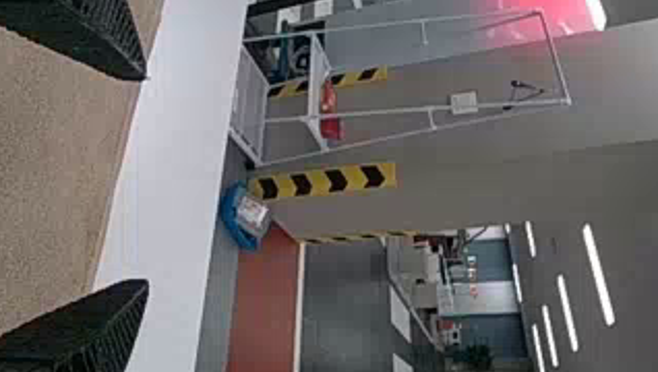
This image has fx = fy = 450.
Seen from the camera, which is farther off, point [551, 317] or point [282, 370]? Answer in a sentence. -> It would be point [551, 317].
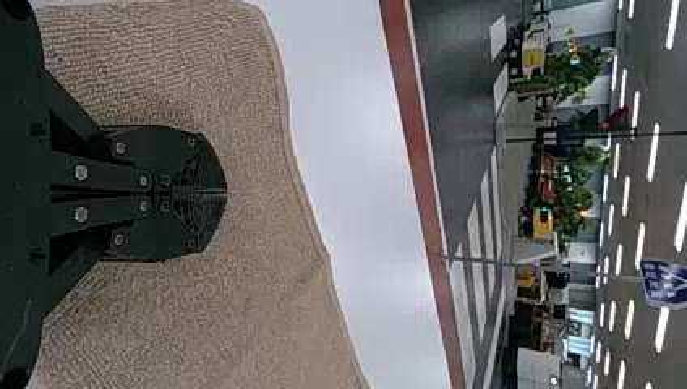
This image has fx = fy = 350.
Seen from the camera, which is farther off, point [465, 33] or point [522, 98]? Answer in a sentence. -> It would be point [522, 98].
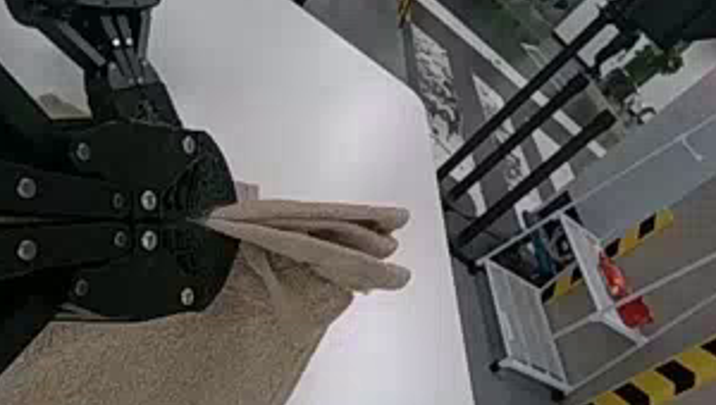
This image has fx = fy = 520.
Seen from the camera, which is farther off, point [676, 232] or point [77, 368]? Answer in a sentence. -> It would be point [676, 232].
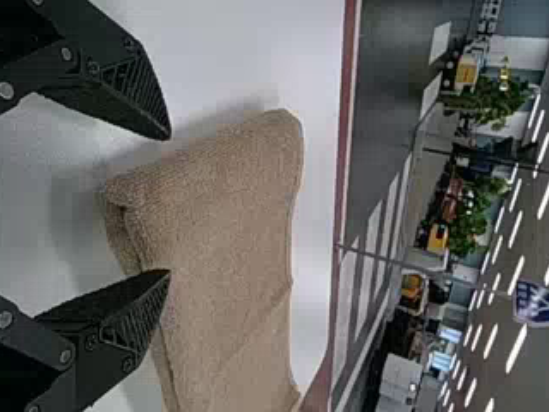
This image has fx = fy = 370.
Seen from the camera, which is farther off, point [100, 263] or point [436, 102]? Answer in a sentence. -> It would be point [436, 102].
